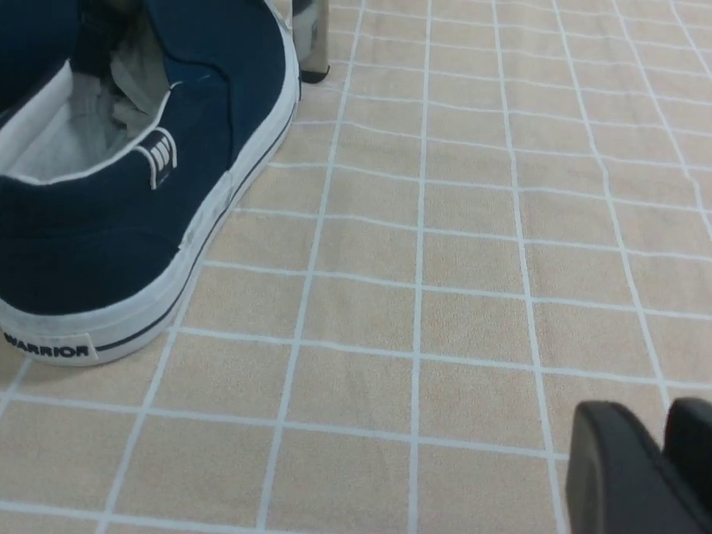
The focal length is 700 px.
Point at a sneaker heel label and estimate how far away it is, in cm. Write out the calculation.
Pixel: (68, 347)
Edge pixels: (11, 345), (93, 347)
Size in the image = √((93 − 11)² + (347 − 345)²) = 82 px
Real size ≈ 2.9 cm
Depth = focal length × real size ÷ size in the image = 700 × 2.9 ÷ 82 = 24.8 cm
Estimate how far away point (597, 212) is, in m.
0.350
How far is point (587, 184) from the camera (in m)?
0.366
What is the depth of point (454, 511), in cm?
22.9
